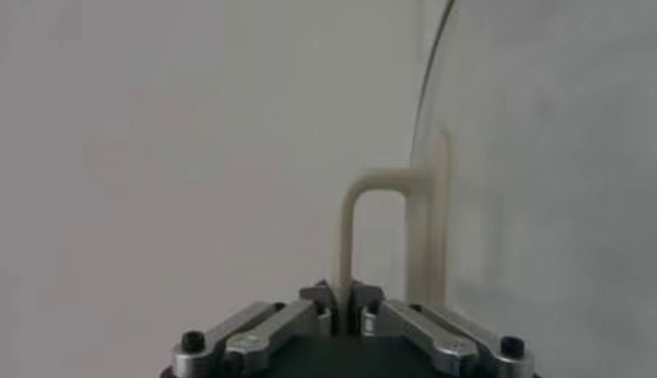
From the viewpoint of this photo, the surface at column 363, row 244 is 56.7 centimeters away.
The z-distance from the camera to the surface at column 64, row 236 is 52.7 centimeters.
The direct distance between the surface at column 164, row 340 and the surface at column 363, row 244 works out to 24.9 centimeters.
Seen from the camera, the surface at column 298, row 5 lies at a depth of 54.2 centimeters.
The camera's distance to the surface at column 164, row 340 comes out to 54.5 centimeters.
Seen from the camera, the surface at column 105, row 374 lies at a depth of 54.0 centimeters.
